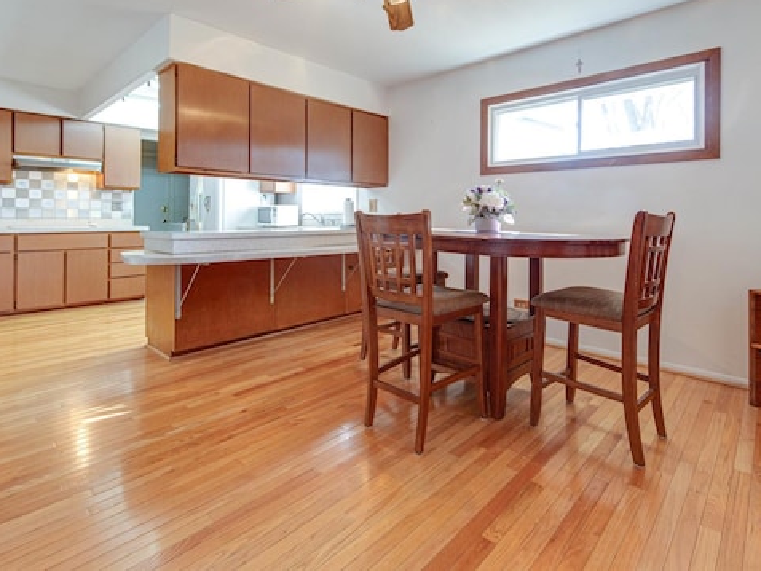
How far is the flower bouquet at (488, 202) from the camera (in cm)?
244.3
